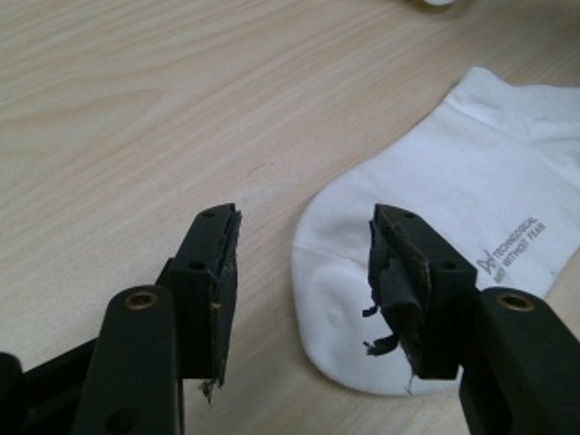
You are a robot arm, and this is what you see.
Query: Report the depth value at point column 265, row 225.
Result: 14.6 cm
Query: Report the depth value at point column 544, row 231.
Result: 16.2 cm
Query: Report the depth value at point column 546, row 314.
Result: 6.7 cm
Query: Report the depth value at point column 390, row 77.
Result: 19.9 cm
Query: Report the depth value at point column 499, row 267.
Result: 15.0 cm
